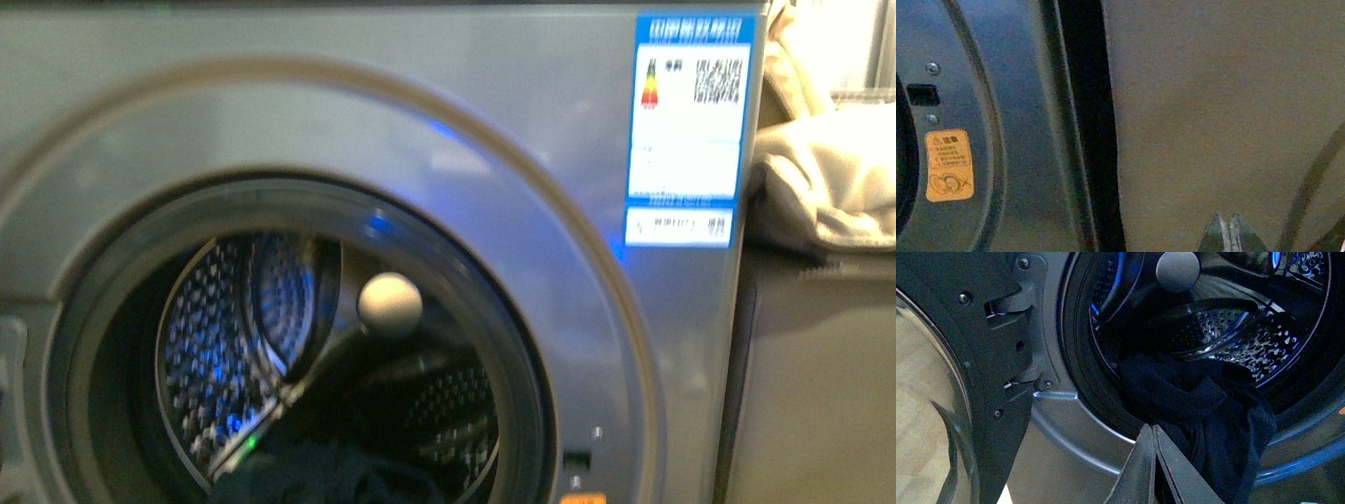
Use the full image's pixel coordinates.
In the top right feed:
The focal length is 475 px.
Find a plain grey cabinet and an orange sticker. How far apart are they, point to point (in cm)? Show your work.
Plain grey cabinet: at (1271, 42), depth ≈ 29.8 cm
Orange sticker: at (947, 164), depth ≈ 34.4 cm
Offset in the image plane ≈ 24.2 cm
Depth offset = 34.4 - 29.8 = 4.6 cm
Total distance = √(offset in the image plane² + depth offset²) = √(24.2² + 4.6²) = 24.6 cm
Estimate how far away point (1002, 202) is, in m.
0.36
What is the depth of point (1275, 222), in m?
0.37
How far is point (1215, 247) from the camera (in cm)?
8.6
